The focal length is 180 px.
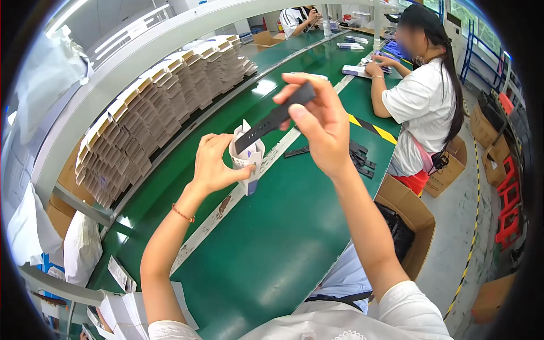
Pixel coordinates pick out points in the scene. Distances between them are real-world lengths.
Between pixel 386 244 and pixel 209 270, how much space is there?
412mm

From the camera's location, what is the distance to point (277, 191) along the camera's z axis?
0.479m

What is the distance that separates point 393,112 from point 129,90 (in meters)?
1.051

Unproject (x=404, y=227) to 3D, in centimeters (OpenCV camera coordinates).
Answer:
(80.1, 31.1, 75.7)

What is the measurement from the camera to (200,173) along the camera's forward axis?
0.950ft

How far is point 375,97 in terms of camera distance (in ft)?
1.671

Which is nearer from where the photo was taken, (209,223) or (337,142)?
(337,142)

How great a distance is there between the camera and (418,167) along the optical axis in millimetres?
607

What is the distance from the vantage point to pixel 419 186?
0.695 metres

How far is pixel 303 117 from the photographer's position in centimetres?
16.0

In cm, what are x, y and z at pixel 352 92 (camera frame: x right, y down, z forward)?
(37.2, -36.4, 64.1)

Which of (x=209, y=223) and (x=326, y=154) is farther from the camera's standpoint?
(x=209, y=223)

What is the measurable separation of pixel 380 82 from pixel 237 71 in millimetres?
674

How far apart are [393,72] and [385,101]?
1.686ft

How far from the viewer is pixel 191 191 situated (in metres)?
0.286

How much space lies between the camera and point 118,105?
1.523ft

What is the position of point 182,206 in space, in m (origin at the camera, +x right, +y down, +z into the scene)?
(-0.149, 0.055, 0.278)

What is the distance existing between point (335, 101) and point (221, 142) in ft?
0.664

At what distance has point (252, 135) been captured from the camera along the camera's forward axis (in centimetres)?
22.8

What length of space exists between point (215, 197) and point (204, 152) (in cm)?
24.5
